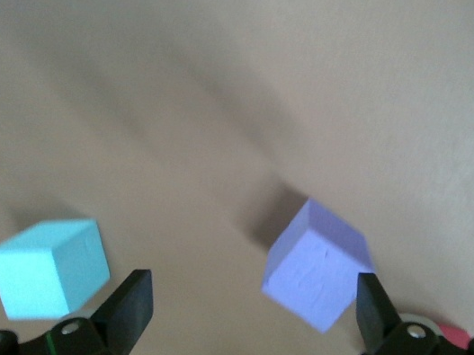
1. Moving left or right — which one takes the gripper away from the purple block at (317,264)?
left
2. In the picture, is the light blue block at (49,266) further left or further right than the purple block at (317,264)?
left
